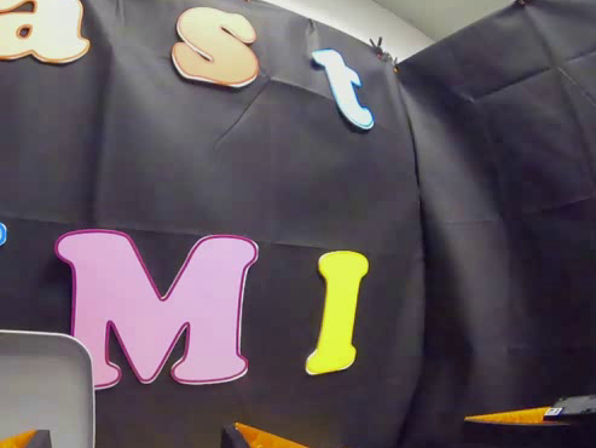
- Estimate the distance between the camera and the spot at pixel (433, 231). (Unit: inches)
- About 40.5 inches.
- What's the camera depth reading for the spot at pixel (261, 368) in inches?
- Close to 28.4 inches.
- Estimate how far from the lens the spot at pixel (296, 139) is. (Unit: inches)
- Roughly 31.7 inches.
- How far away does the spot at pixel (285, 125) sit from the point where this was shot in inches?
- About 31.3 inches.
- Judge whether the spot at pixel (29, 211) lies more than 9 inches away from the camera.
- Yes
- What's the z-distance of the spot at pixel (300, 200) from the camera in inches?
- Somewhere near 31.1 inches.
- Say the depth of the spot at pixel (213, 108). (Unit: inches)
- Roughly 27.5 inches.
